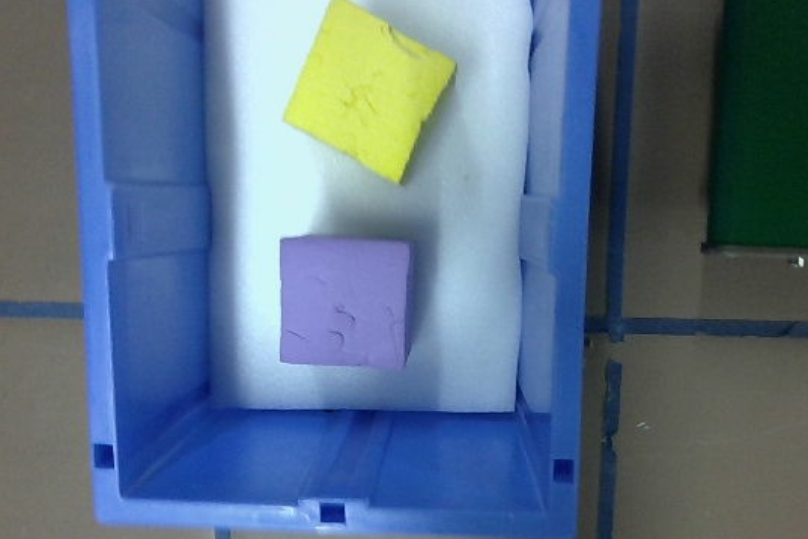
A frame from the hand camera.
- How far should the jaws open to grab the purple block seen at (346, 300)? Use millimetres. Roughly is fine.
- Looks like 60 millimetres.
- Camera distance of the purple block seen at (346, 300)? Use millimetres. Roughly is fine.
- About 323 millimetres from the camera.
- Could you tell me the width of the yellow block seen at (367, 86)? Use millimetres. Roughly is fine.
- Around 59 millimetres across.
